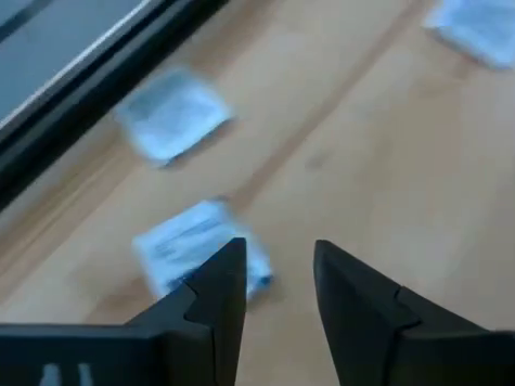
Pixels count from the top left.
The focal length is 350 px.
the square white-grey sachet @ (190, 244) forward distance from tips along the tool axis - 2 in
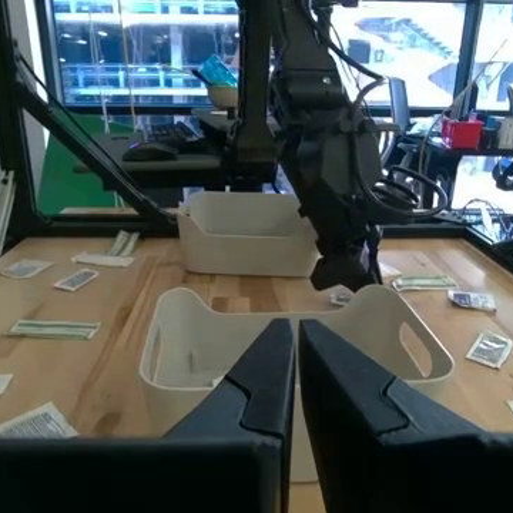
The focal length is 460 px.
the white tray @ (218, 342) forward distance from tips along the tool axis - 10 in
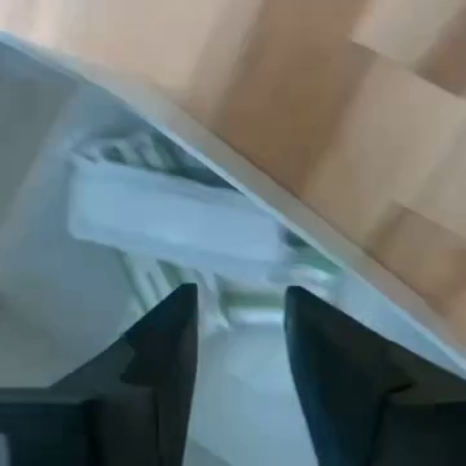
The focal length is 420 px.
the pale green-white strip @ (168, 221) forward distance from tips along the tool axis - 2 in
